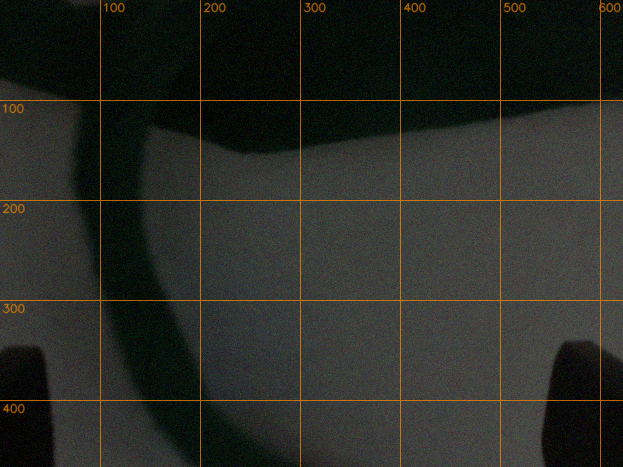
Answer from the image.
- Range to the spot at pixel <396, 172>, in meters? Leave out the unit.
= 0.226
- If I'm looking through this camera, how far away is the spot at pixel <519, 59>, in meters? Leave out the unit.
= 0.205
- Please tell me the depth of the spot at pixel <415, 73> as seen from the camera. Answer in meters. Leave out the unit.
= 0.205
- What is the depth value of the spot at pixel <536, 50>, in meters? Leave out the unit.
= 0.204
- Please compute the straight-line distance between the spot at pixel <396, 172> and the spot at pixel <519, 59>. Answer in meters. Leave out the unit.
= 0.045
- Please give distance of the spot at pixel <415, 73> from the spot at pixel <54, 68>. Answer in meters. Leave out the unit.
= 0.095
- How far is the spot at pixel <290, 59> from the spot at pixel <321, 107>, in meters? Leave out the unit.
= 0.015
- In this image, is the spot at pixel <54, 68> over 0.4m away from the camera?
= No.
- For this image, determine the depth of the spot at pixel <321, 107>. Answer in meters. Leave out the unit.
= 0.210
